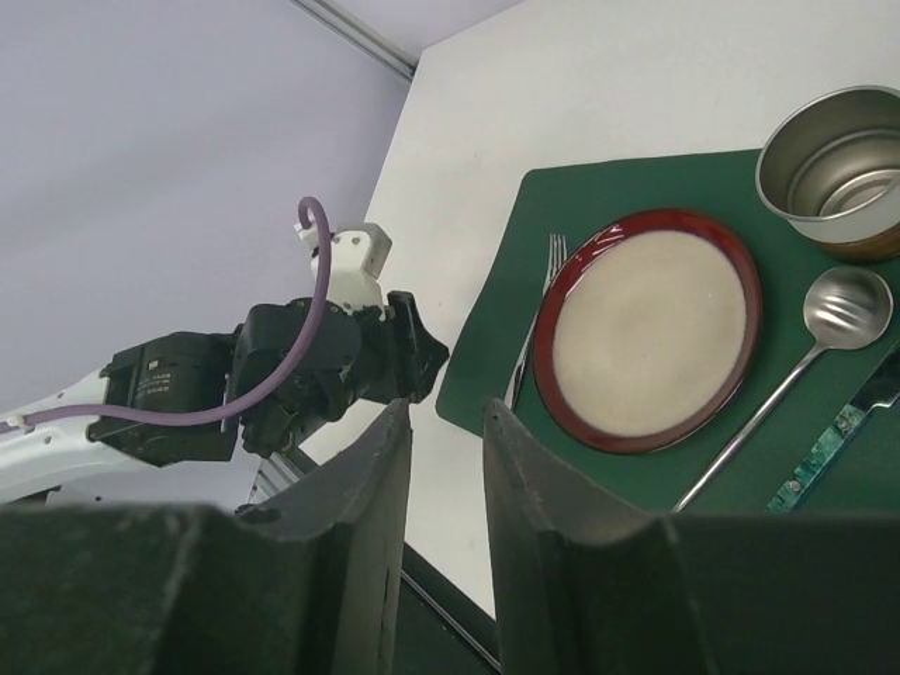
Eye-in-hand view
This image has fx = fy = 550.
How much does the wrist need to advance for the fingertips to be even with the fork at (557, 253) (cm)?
33.5 centimetres
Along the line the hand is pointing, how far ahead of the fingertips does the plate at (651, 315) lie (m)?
0.214 metres
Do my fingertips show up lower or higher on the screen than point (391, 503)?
Higher
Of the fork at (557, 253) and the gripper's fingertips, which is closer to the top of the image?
The fork at (557, 253)
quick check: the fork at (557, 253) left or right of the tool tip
Right
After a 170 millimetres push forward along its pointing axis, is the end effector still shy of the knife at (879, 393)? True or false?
False
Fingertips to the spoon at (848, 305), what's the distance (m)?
0.296 metres
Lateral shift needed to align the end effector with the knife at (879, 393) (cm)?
Right 25.0 centimetres
